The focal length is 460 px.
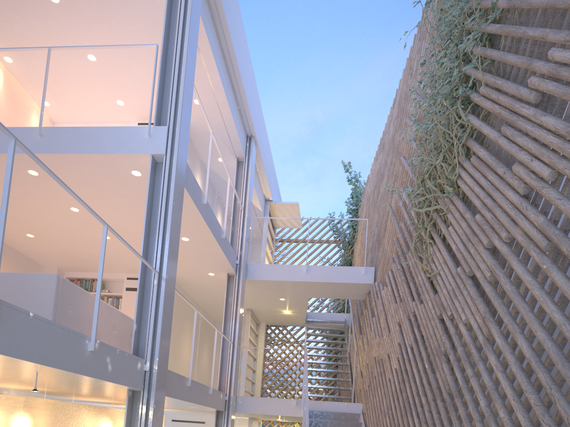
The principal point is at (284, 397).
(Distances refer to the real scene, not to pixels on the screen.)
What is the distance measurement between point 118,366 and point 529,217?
5.80ft

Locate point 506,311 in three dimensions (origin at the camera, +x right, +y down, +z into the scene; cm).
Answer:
(77, -30, 158)

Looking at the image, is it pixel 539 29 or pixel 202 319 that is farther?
pixel 202 319

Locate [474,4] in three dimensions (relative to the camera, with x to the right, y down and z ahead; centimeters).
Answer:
(83, -172, 200)

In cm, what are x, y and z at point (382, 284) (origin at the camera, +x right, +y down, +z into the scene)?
(83, -95, 387)

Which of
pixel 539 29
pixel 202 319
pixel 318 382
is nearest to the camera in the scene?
pixel 539 29

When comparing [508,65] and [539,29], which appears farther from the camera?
[508,65]

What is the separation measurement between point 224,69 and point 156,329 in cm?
248

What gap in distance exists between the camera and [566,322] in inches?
48.4

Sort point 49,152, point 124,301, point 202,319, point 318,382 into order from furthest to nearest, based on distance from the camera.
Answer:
point 318,382 → point 202,319 → point 124,301 → point 49,152

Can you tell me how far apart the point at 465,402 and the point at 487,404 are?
1.10ft

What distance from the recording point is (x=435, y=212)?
2467 millimetres

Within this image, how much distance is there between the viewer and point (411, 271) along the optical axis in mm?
3132

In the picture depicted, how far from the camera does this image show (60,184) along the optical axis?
1621 mm

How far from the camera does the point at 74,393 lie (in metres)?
3.14

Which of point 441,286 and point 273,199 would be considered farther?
point 273,199

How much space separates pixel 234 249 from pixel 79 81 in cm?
178

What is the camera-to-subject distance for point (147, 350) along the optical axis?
2458 mm

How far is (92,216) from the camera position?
3396 mm

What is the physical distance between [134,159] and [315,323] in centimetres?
377

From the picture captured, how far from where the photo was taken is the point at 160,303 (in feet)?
8.14

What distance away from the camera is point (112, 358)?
210 centimetres

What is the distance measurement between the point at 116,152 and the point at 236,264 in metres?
1.89
